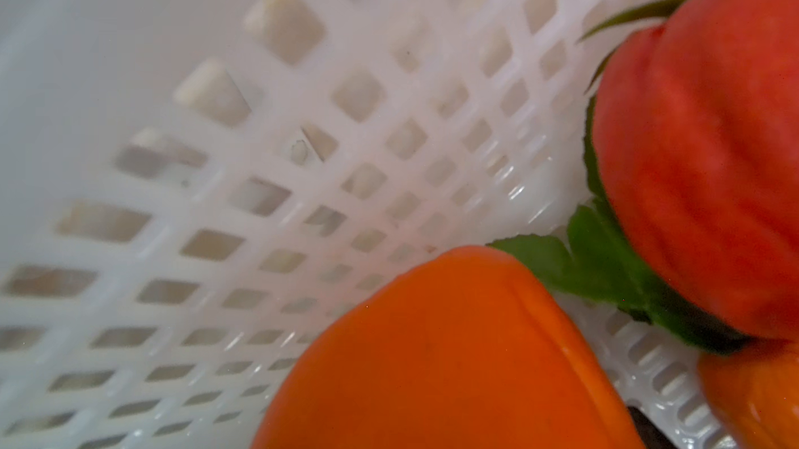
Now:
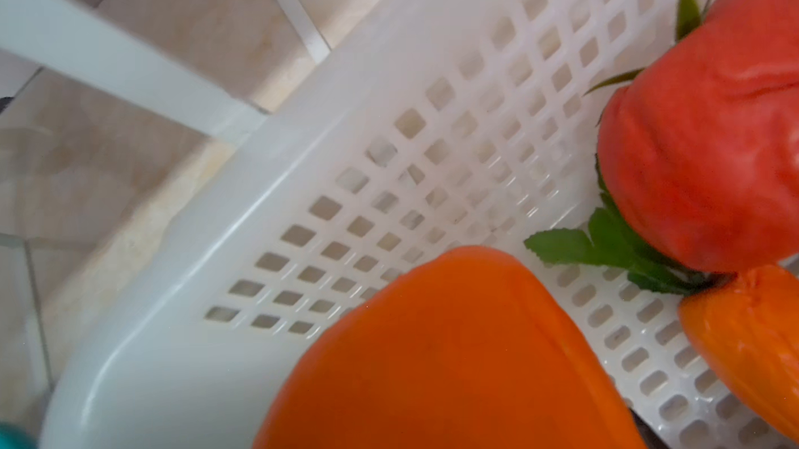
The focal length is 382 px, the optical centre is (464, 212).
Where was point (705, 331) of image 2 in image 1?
[747, 416]
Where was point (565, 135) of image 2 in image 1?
[540, 110]
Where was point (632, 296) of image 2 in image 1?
[620, 327]
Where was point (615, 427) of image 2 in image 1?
on the gripper
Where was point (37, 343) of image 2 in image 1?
out of view
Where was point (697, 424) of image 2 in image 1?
out of view
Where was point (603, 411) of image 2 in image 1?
on the gripper
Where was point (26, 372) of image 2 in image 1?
out of view
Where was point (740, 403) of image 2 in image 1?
out of view
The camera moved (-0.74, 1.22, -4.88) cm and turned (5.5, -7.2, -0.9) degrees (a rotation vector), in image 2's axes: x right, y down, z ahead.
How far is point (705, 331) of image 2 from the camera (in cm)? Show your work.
In image 1: (747, 416)
Lens distortion: small, but non-square pixels can throw off triangulation
Depth by eye ≈ 11.2 cm
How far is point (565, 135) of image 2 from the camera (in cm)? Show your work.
In image 1: (540, 110)
Lens distortion: small
Without the rotation = (540, 110) rotated by (-5.5, 7.2, 0.9) degrees = (591, 147)
Disparity in x = 591 - 565 = 26 px
Pixels from centre = 591 - 464 = 127 px
Depth = (focal length · move right - pixels from centre · move ahead) / disparity = (382 · (-0.74) - 127 · (-4.88)) / 26 = (-282.68 - (-619.76)) / 26 = 337.08 / 26 = 13.0 cm
